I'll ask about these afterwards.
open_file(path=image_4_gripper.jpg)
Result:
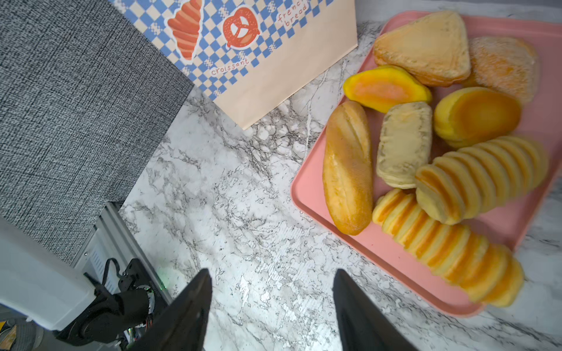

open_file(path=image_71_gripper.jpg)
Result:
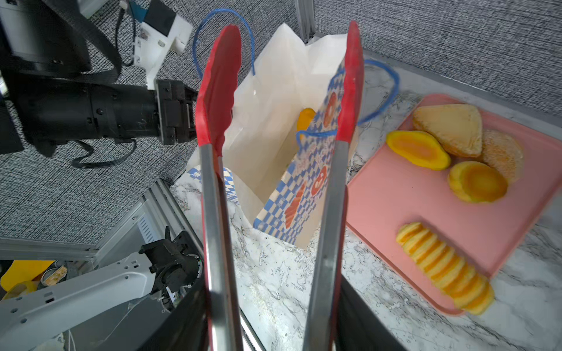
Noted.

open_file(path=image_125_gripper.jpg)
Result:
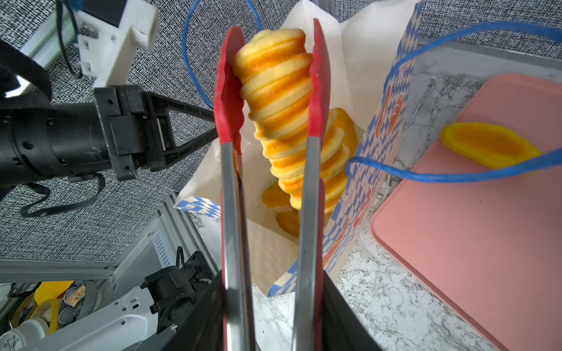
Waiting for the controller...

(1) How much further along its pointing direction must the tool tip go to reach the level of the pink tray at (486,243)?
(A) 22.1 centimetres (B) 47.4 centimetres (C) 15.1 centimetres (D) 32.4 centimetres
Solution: C
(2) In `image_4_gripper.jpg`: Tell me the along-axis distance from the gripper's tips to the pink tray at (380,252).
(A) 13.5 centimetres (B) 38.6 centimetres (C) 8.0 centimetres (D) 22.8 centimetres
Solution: A
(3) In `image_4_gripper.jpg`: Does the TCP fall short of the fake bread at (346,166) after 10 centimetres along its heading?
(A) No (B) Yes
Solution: B
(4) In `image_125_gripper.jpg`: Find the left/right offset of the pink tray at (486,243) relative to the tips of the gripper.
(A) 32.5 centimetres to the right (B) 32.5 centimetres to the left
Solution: A
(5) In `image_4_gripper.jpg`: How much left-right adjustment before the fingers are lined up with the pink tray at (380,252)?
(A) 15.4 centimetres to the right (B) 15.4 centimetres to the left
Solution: A
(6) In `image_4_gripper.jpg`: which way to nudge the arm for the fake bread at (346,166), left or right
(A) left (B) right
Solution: B
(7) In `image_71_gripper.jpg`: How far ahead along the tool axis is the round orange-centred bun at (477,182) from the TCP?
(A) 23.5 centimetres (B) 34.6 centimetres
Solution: A
